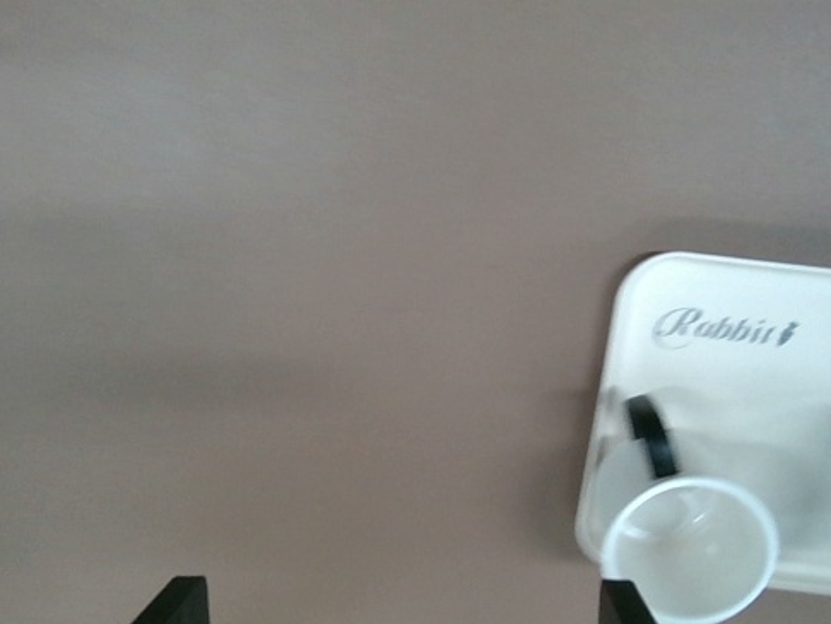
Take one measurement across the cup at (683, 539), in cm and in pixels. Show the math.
True span ≈ 11.8 cm
Edge pixels: (600, 463), (750, 601)
Span in pixels = √((750 − 600)² + (601 − 463)²) = 204 px
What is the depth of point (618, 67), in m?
0.382
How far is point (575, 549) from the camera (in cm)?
47.4
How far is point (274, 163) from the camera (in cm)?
41.1
